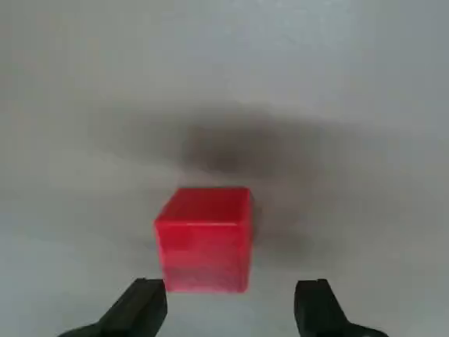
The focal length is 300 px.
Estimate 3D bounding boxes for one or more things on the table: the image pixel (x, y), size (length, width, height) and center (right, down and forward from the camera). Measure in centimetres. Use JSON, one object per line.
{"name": "red cube", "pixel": [204, 235], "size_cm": [4.9, 4.6, 5.1], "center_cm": [-0.8, 4.0, 18.8]}

